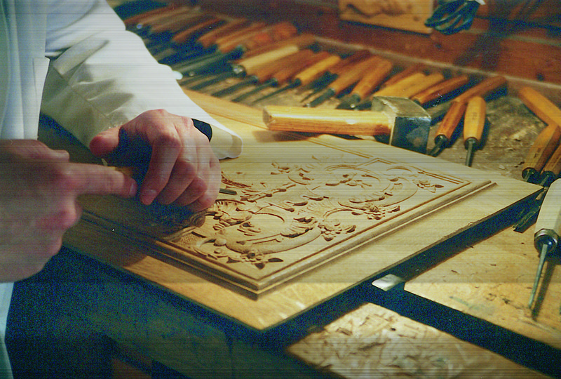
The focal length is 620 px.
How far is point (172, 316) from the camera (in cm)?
52.8
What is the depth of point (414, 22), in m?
1.05
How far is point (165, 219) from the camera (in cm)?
58.4
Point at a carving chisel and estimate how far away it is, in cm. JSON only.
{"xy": [261, 49], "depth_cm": 111.0}
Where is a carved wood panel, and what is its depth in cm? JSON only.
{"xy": [293, 213], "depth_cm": 60.8}
